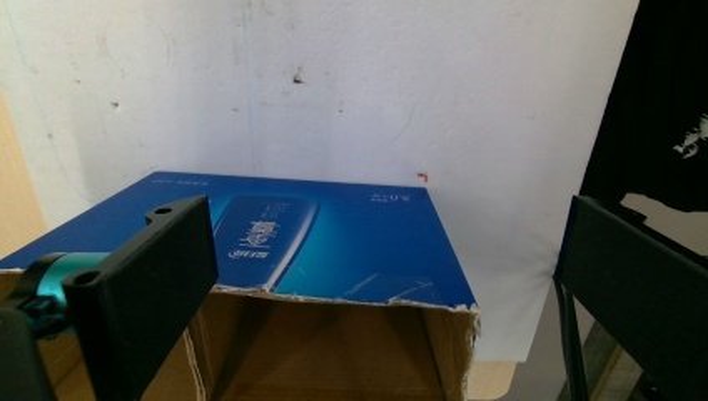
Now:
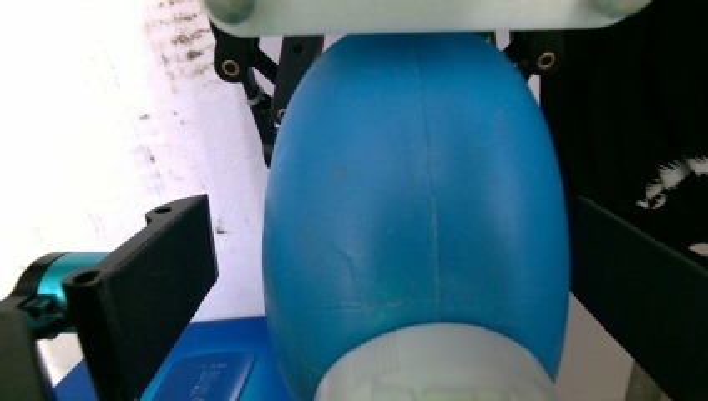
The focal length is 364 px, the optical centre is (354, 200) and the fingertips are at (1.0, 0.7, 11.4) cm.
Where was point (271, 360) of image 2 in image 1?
[336, 208]
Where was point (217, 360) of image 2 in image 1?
[282, 199]
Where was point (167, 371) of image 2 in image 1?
[227, 204]
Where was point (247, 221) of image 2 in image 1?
[327, 74]
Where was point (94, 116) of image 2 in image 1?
out of view
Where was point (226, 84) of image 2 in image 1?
out of view
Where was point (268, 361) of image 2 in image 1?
[333, 208]
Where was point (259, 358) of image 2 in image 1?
[323, 205]
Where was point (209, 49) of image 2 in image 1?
out of view
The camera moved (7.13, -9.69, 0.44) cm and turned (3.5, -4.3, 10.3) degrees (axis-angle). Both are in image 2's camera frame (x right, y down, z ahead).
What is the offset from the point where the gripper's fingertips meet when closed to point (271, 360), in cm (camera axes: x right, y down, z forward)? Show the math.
Same point in image 1: (336, 208)
Lens distortion: small
Corrected for the turn = (336, 208) rotated by (-3.5, 4.3, -10.3) degrees = (367, 231)
Shift in y = 231 - 360 = -129 px
Pixels from centre = 231 - 200 = 31 px
Depth = (focal length · move down - pixels from centre · move ahead) / shift = (364 · (-9.69) - 31 · 0.44) / (-129) = (-3527.16 - 13.64) / (-129) = -3540.8 / (-129) = 27.4 cm
Right of the camera = (x - centre x) · depth / focal length = (271 - 354) · 27.4 / 364 = -6.2 cm
Down from the camera = (y - centre y) · depth / focal length = (360 - 200) · 27.4 / 364 = 12.0 cm
From the fingertips = (right, down, depth) - fingertips = (-6.2, 12.0, 27.4) - (1.0, 0.7, 11.4) = (-7.2, 11.3, 16.0) cm
If I closed now, would that point be between the fingertips? no
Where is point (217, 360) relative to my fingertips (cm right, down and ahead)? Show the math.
Same point in image 1: (282, 199)
Lens distortion: small
Corrected for the turn = (282, 199) rotated by (-3.5, 4.3, -10.3) degrees = (313, 231)
Shift in y = 231 - 360 = -129 px
Pixels from centre = 231 - 200 = 31 px
Depth = (focal length · move down - pixels from centre · move ahead) / shift = (364 · (-9.69) - 31 · 0.44) / (-129) = (-3527.16 - 13.64) / (-129) = -3540.8 / (-129) = 27.4 cm
Right of the camera = (x - centre x) · depth / focal length = (217 - 354) · 27.4 / 364 = -10.3 cm
Down from the camera = (y - centre y) · depth / focal length = (360 - 200) · 27.4 / 364 = 12.0 cm
From the fingertips = (right, down, depth) - fingertips = (-10.3, 12.0, 27.4) - (1.0, 0.7, 11.4) = (-11.3, 11.3, 16.0) cm
If I closed now, would that point be between the fingertips? no
